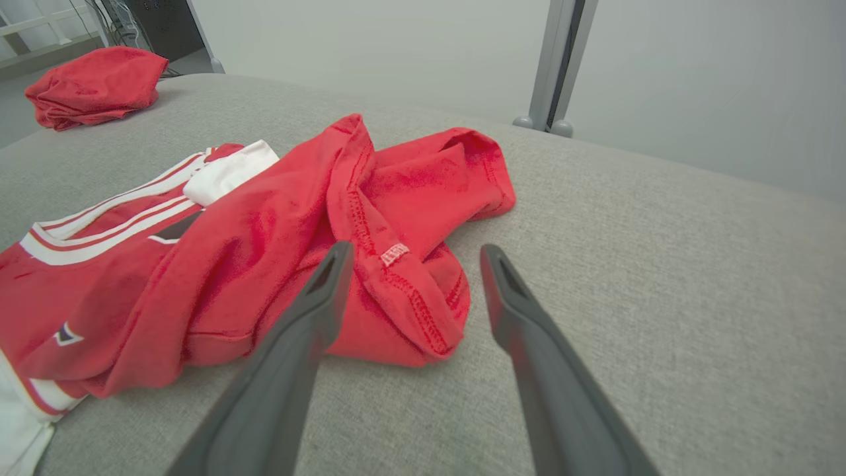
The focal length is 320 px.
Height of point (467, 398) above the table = 0cm
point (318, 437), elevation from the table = 0cm
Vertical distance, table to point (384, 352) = 2cm
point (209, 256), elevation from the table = 7cm
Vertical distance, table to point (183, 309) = 5cm
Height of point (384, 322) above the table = 3cm
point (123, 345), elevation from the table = 4cm
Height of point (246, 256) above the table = 6cm
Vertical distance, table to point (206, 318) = 4cm
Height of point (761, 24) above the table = 7cm
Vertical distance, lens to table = 16cm
